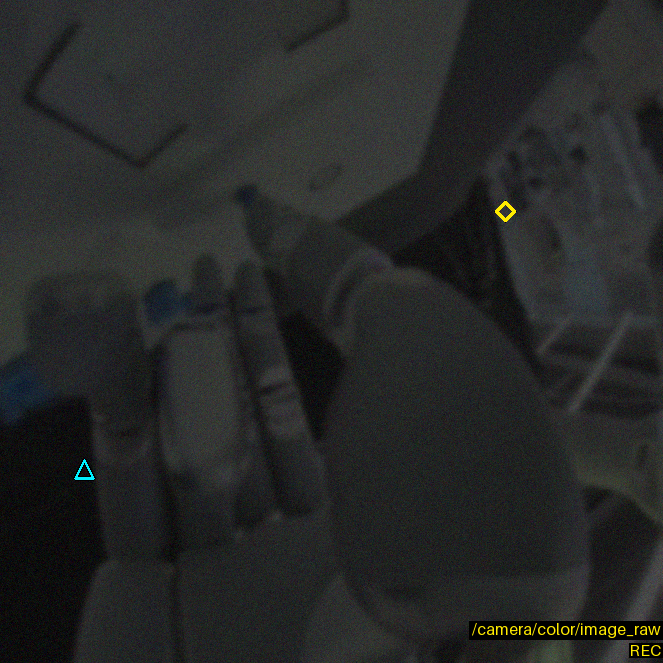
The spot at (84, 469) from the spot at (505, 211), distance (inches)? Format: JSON {"answer_in": 151.3}
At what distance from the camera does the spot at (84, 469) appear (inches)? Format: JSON {"answer_in": 25.0}
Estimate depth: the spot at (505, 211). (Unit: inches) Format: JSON {"answer_in": 119.9}
